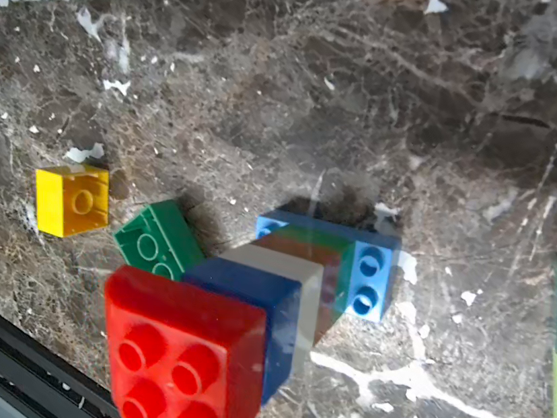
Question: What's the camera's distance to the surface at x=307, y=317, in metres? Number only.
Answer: 0.151

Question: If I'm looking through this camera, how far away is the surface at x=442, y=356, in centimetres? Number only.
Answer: 19.9

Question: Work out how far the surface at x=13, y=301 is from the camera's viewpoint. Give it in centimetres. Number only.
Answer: 32.6

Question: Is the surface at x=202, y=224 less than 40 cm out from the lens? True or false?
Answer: true

